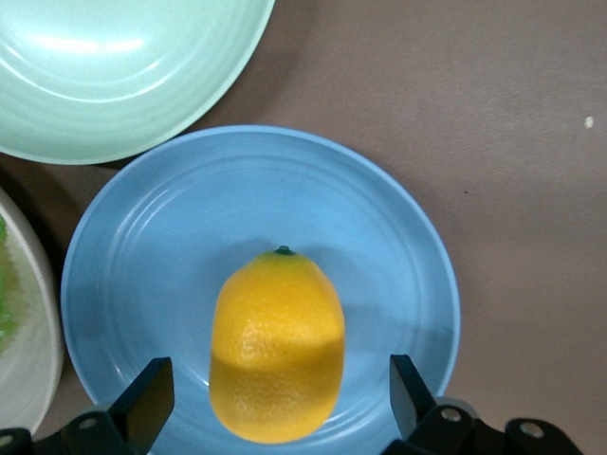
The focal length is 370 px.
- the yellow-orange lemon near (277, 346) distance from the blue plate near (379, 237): 7 centimetres
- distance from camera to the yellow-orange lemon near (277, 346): 14 centimetres
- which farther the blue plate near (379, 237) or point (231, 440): point (231, 440)
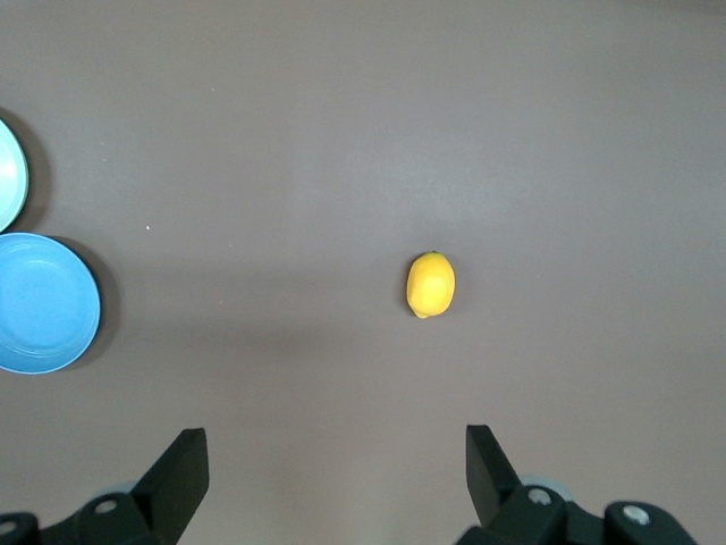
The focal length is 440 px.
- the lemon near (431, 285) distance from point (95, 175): 49 centimetres
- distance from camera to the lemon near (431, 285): 58 centimetres
